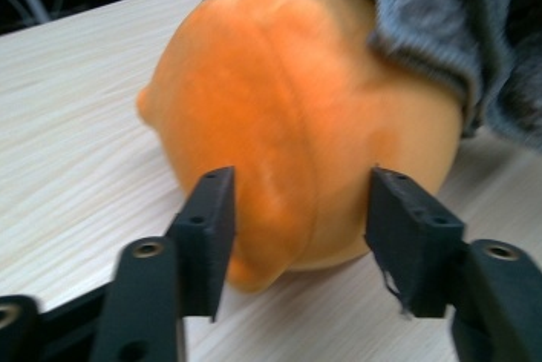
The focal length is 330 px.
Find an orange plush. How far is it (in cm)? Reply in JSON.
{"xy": [273, 98], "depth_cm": 11.6}
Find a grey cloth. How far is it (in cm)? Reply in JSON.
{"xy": [525, 85], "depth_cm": 14.5}
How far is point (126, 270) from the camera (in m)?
0.062
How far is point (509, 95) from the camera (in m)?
0.150
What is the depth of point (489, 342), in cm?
6.0
